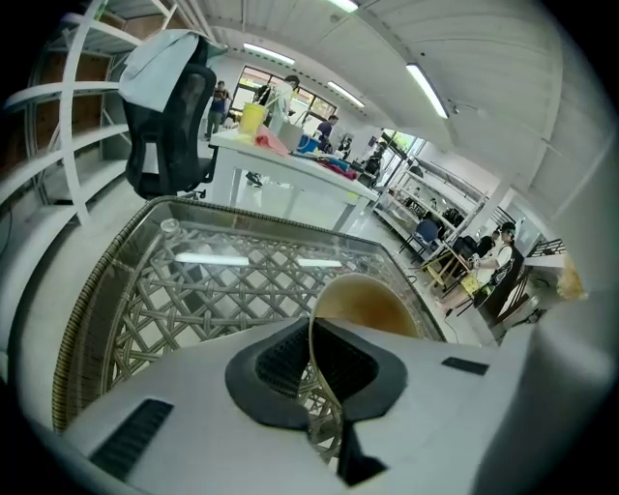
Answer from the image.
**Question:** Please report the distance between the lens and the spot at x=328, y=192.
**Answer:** Approx. 0.49m

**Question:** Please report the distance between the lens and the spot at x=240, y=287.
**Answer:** Approx. 0.18m

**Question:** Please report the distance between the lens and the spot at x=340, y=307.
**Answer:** Approx. 0.14m

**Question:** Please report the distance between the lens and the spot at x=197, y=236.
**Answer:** Approx. 0.20m

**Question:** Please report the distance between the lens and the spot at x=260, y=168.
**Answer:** Approx. 0.36m

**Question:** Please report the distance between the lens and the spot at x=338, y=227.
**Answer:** Approx. 0.64m

